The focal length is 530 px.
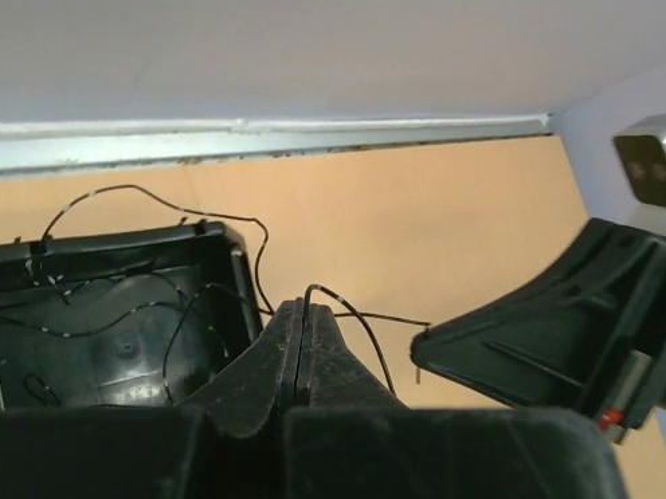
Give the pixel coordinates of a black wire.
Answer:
(398, 319)

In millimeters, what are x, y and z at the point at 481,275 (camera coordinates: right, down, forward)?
(167, 29, 593)

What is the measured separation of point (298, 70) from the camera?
1.320 ft

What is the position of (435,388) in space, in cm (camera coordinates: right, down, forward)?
(9.9, 13.4, 50.8)

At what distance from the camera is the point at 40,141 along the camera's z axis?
36.2 cm

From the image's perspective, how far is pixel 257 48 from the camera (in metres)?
0.352

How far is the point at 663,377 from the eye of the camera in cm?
23.1

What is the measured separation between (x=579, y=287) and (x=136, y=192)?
0.297 metres

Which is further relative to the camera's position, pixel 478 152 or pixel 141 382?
pixel 478 152

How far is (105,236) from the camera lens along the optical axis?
0.281 m

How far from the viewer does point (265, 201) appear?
445 millimetres

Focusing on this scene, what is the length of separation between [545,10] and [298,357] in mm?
424

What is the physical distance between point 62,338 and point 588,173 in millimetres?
746

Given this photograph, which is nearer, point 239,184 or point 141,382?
point 141,382

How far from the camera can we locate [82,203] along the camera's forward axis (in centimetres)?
35.5

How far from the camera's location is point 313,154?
516 mm

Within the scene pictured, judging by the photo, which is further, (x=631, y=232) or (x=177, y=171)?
(x=177, y=171)

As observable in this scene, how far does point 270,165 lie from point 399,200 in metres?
0.152
